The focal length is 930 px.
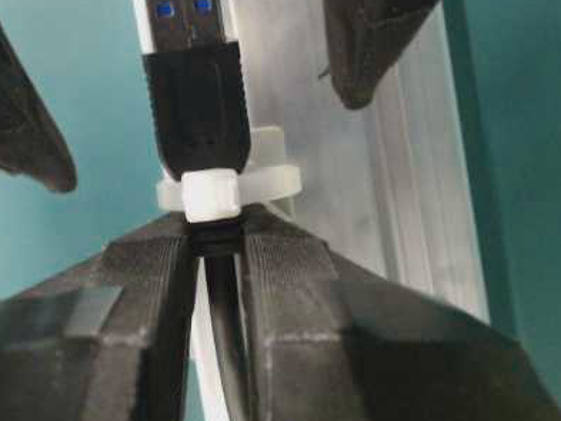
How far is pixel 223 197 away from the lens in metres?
0.139

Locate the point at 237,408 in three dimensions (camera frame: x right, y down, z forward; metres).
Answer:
(-0.007, 0.032, 0.150)

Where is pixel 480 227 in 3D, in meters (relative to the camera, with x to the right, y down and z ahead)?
(0.045, 0.004, 0.213)

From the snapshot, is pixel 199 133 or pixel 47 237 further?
pixel 47 237

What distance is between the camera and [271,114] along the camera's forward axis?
18.6 centimetres

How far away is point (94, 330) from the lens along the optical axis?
0.093 meters

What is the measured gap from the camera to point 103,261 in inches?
4.64

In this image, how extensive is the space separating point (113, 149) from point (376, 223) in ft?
0.211

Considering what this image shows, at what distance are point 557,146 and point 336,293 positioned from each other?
4.81 inches

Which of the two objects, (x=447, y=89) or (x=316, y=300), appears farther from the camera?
(x=447, y=89)

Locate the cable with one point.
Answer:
(236, 320)

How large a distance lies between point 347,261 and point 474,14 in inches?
4.24

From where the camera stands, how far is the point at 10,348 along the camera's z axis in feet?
0.284

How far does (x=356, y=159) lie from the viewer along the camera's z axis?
0.614 ft

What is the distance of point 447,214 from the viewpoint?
0.189 m

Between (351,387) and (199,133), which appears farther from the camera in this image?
(199,133)

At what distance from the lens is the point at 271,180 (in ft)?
0.519

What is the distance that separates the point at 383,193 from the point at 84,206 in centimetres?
7.0
